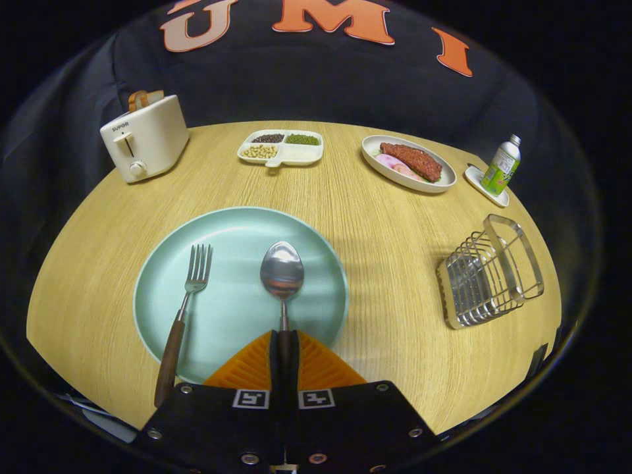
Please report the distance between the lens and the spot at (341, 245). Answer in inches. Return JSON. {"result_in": 9.6}
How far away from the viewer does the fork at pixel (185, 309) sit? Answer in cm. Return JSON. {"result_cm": 15.4}
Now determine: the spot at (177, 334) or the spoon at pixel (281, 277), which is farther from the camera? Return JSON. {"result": "spoon at pixel (281, 277)"}
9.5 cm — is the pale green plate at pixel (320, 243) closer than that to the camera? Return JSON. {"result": false}
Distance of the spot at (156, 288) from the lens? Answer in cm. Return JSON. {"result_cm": 16.8}
